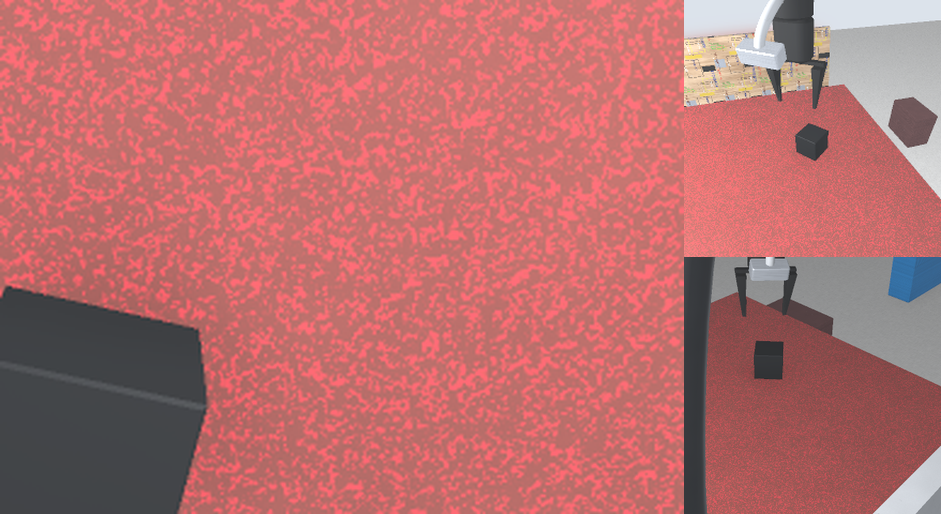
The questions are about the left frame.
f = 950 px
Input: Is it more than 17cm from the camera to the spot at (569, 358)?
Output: Yes
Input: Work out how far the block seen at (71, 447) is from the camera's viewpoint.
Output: Approximately 21.1cm
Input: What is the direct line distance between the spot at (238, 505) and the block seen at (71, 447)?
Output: Approximately 8.4cm
